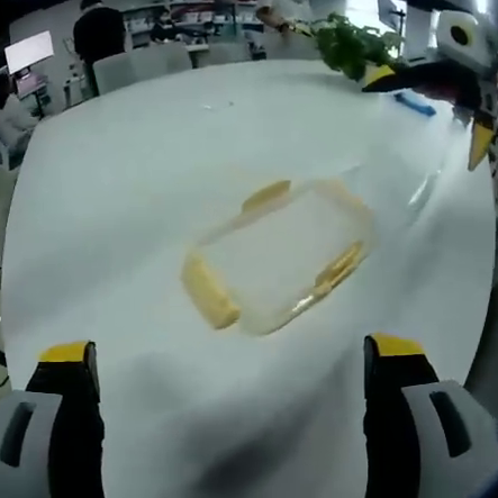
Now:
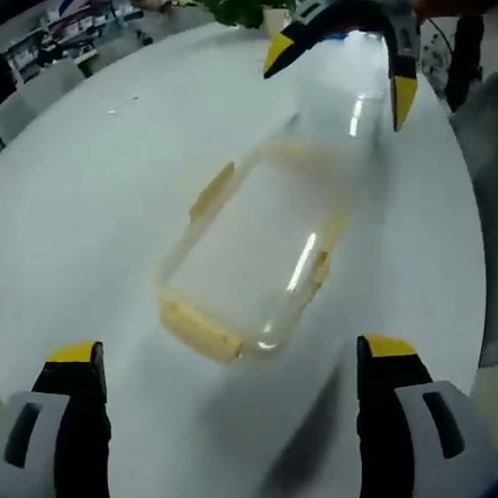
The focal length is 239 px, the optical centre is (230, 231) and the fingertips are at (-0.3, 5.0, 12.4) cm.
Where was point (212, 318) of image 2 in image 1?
[221, 282]
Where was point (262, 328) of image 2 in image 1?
[261, 311]
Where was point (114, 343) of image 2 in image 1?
[130, 285]
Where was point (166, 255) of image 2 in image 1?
[209, 228]
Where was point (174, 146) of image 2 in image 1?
[249, 153]
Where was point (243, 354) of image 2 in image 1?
[236, 325]
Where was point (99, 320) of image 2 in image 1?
[125, 263]
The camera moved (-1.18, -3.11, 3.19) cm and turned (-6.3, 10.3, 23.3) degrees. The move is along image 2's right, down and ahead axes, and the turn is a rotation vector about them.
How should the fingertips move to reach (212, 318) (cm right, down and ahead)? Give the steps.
Match in image 1: (221, 282)
Lens distortion: small
With the camera's turn undone = (221, 282) rotated by (6.3, -10.3, -23.3) degrees = (195, 264)
Parallax in y = 264 − 318 = -54 px
Pixels from centre = 264 − 231 = 33 px
Depth = (focal length × move down − pixels from centre × move ahead) / parallax = (239 × (-3.11) − 33 × 3.19) / (-54) = (-743.29 − 105.27) / (-54) = -848.56 / (-54) = 15.7 cm
Right of the camera ≈ -1.3 cm
Down from the camera ≈ 6.0 cm
From the fingertips = (right, down, depth) − fingertips = (-1.3, 6.0, 15.7) − (-0.3, 5.0, 12.4) = (-1.0, 1.0, 3.3) cm
Is that point where the fingertips would close? no
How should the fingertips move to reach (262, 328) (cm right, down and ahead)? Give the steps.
Match in image 1: (261, 311)
Lens distortion: too large to triangulate
Estimated depth ≈ 15.0 cm
Right of the camera ≈ 2.1 cm
Down from the camera ≈ 6.6 cm
From the fingertips = (right, down, depth) − fingertips = (2.1, 6.6, 15.0) − (-0.3, 5.0, 12.4) = (2.4, 1.6, 2.6) cm
Is that point where the fingertips would close? no
